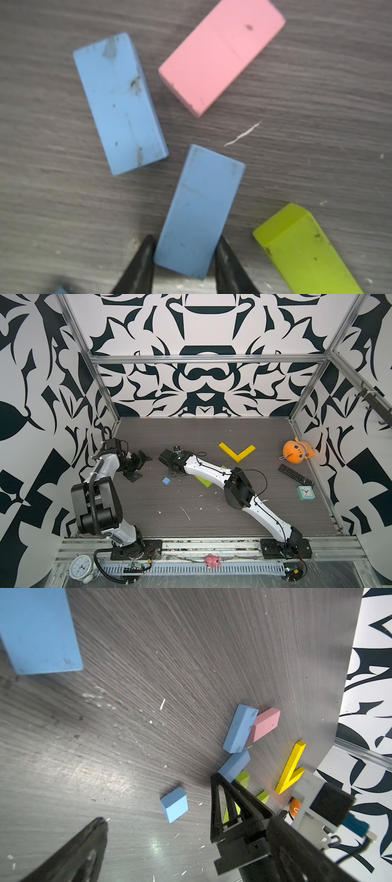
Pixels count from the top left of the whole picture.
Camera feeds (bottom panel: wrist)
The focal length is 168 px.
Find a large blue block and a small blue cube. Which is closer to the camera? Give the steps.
Large blue block: pixel (35, 629), depth ≈ 7.6 cm
Small blue cube: pixel (174, 804), depth ≈ 19.5 cm
Comparison: 7.6 < 19.5
Closer to the camera: large blue block
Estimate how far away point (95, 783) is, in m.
0.14
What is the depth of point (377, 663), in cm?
41.8
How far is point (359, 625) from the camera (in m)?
0.37
